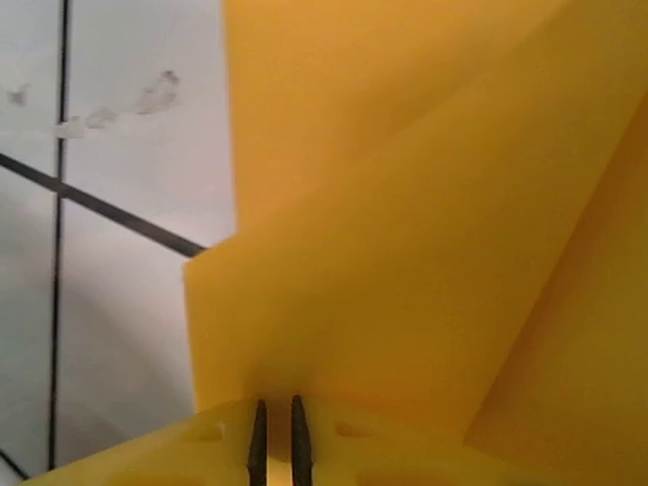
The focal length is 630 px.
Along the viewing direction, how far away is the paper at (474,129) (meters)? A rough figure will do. approx. 0.09 meters
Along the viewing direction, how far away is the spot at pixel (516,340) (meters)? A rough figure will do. approx. 0.09 meters
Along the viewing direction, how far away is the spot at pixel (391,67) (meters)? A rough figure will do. approx. 0.09 meters
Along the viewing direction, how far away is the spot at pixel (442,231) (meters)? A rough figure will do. approx. 0.09 meters
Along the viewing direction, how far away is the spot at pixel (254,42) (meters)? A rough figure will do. approx. 0.11 meters
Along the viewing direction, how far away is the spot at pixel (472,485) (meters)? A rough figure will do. approx. 0.07 meters
